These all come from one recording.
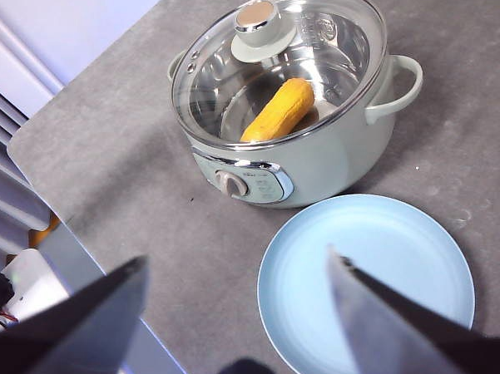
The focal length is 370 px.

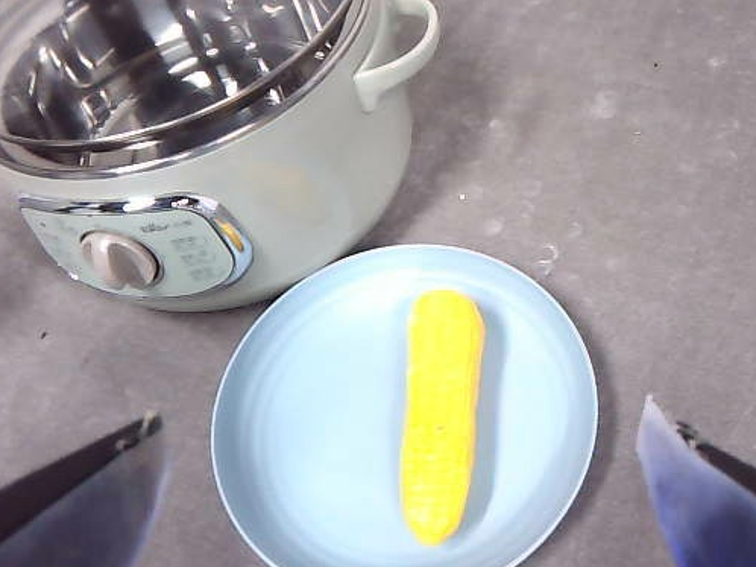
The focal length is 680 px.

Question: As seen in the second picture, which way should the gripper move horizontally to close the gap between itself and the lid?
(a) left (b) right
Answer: a

